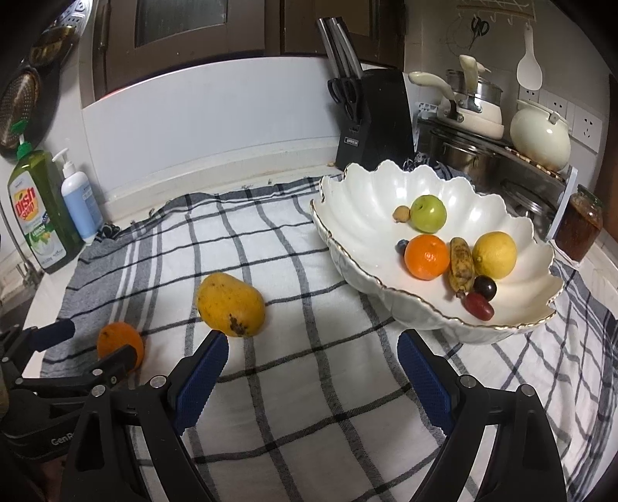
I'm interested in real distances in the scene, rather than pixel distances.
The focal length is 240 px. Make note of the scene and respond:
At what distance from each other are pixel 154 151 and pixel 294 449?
1.589 feet

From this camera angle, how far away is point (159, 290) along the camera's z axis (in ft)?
0.729

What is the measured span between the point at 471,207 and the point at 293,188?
28.7 centimetres

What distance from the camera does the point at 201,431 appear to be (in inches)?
4.85

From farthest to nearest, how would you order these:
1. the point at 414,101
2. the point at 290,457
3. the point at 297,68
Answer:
the point at 414,101, the point at 297,68, the point at 290,457

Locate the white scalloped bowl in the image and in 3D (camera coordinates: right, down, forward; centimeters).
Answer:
[386, 216], at (10.0, -6.6, 30.6)

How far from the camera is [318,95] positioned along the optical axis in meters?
0.399

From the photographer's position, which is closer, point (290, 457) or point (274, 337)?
point (290, 457)

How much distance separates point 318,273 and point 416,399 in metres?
0.151

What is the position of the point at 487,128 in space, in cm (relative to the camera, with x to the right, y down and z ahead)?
(37.7, -29.7, 34.4)

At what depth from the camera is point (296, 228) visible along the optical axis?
304 mm

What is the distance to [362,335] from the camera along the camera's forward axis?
18.8 centimetres

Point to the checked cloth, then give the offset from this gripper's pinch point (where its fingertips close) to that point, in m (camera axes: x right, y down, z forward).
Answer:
[309, 386], offset (-0.003, 0.050, 0.026)

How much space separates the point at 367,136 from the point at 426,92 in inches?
11.11

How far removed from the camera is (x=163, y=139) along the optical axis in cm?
33.0

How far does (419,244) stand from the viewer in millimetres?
211

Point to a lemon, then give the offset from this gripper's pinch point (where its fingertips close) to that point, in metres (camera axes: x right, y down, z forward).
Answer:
(494, 255), offset (0.184, -0.047, 0.061)

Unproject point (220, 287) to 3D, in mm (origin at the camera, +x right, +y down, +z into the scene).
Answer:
(-74, 18, 182)

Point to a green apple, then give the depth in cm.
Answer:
(428, 213), 26.0 cm

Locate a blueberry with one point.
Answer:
(402,244)

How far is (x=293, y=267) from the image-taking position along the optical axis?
0.249 m

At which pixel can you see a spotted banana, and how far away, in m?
(460, 267), 0.198 m

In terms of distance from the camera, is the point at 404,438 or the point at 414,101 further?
the point at 414,101
